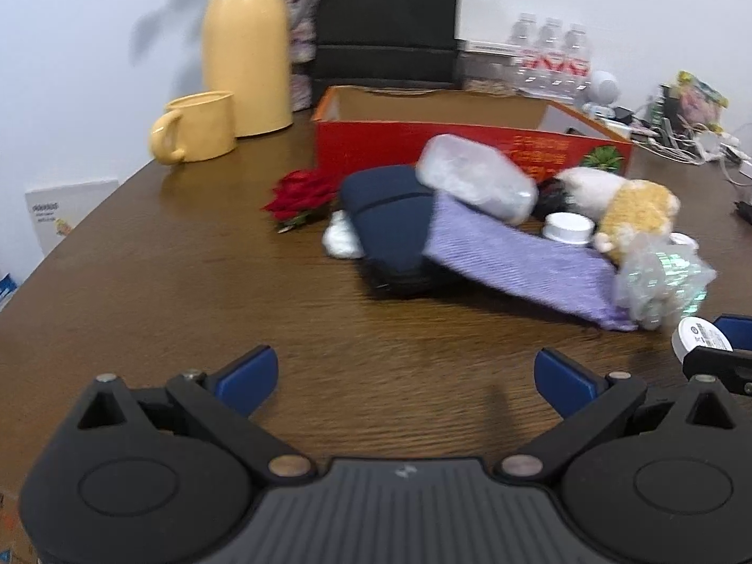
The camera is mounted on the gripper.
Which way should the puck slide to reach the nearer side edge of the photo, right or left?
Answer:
right
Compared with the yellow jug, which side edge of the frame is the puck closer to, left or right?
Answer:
right
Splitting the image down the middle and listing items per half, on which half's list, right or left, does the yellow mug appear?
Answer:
left
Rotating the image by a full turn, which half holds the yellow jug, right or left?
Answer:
left
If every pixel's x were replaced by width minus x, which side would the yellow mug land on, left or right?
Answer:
right
